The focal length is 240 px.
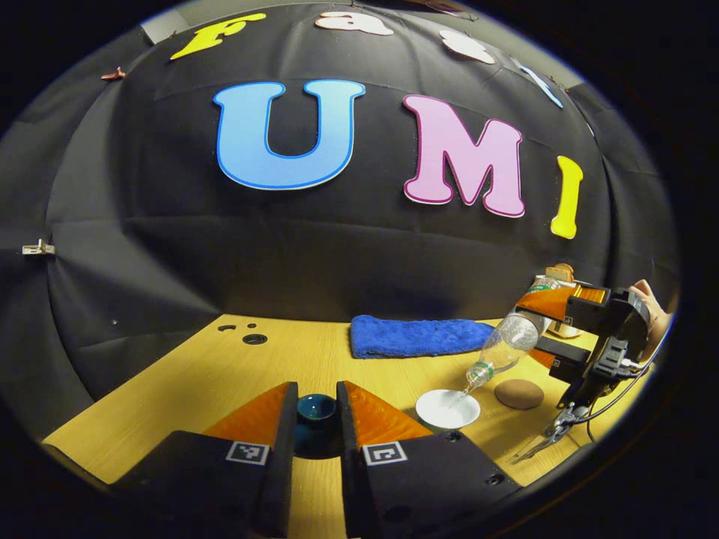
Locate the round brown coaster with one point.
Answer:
[519, 394]

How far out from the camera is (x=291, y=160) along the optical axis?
0.392m

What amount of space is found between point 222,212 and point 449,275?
1.748 ft

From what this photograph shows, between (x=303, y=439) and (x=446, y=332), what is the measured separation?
0.491 m

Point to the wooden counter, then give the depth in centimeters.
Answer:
[192, 382], 24.4 centimeters

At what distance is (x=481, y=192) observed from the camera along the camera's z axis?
1.592ft

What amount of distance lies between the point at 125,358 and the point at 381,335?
618 millimetres

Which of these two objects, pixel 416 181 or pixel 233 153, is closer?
pixel 233 153

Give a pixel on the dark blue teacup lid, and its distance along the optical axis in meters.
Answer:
(315, 410), 0.111 meters

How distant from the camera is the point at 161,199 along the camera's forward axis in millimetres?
363

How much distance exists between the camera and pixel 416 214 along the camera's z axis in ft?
1.575

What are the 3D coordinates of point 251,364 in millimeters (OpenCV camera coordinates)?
(-178, 188, 345)

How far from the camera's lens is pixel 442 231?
1.642ft

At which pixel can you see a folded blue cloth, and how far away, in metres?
(416, 335), 0.506 metres

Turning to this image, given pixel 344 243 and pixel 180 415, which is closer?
pixel 180 415

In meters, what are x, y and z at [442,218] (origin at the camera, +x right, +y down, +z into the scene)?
(0.185, -0.125, 0.490)

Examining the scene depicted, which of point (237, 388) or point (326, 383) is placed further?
point (326, 383)

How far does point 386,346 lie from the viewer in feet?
1.459

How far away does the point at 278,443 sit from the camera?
0.067m

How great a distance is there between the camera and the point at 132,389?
168 mm

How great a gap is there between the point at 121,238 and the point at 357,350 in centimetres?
61.5

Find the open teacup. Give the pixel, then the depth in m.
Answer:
[448, 408], 0.217 m
